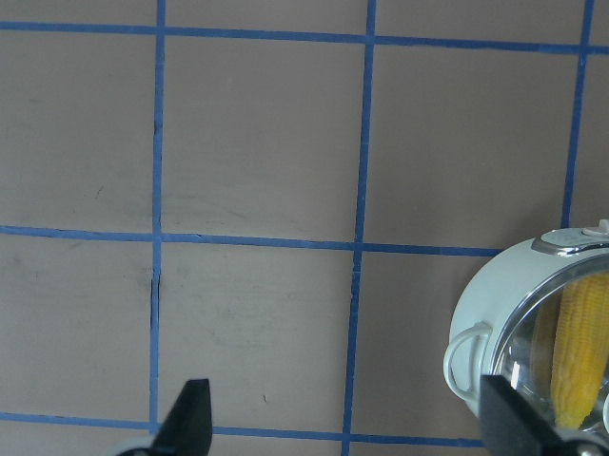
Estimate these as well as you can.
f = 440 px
Query: From fingertips to the pot located at (496, 303), what's the distance, in centimeters? Roughly is fine.
Result: 31 centimetres
